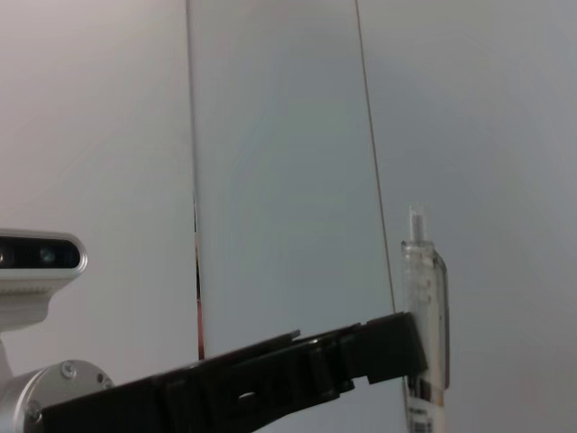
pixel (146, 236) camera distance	32.7 inches
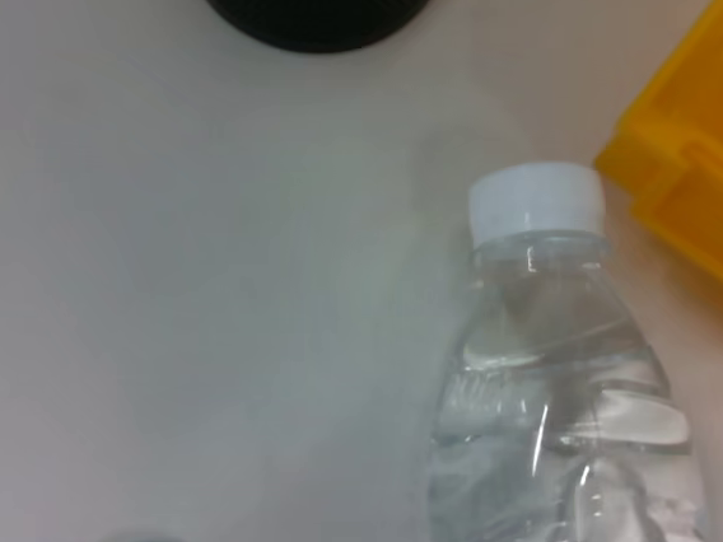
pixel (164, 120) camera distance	8.7 inches
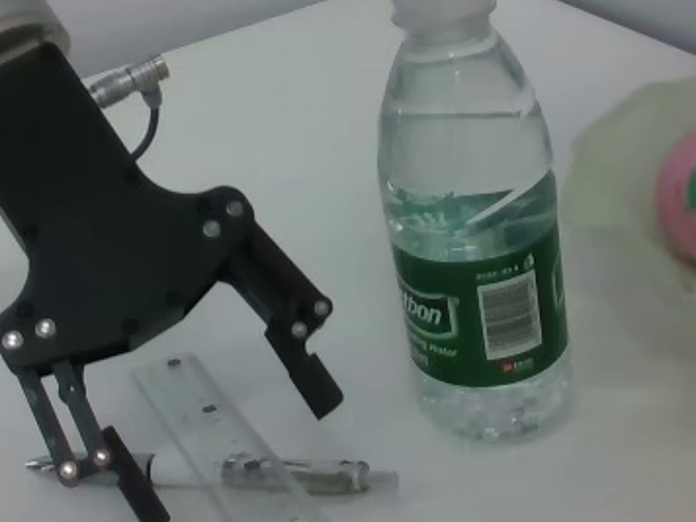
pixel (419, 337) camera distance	16.8 inches
